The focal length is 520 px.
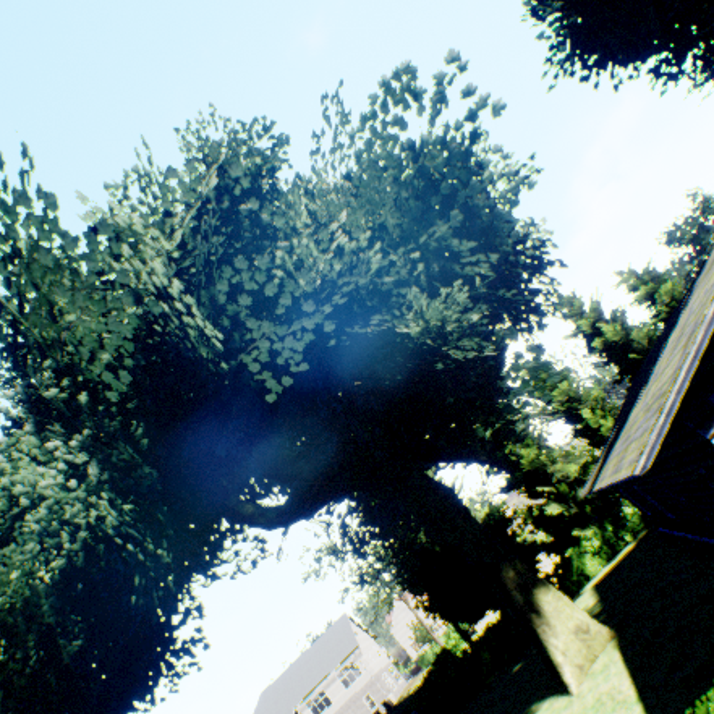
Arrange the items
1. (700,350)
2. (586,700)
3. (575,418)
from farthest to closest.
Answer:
(575,418), (586,700), (700,350)

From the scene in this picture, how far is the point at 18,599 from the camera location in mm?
21457

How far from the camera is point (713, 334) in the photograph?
31.7 feet

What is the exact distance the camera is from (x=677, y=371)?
9.13 metres

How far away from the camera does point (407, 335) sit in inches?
578

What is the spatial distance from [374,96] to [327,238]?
302 inches

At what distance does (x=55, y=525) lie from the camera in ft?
43.0

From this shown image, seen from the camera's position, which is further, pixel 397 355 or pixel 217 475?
pixel 217 475

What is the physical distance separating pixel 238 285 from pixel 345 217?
316 centimetres

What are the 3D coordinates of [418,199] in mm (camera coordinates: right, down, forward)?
(2055, -5435, 19007)

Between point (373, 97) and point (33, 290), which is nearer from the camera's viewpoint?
point (33, 290)

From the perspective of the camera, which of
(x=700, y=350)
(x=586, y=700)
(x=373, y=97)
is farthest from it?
(x=373, y=97)

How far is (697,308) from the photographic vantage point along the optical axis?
11.0 m

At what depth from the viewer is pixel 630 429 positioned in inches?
534

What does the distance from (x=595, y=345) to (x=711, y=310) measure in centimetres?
3108

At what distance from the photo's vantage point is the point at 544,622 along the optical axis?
1719 centimetres

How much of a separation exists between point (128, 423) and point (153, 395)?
1590 mm

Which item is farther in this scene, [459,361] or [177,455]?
[177,455]

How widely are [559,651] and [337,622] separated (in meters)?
56.2

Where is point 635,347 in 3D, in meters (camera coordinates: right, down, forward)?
(18.58, -0.48, 37.05)

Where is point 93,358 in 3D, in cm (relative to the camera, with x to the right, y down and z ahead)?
(-648, 5, 1217)

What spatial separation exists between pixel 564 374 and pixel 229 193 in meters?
31.0

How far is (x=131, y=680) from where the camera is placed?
29.5 m
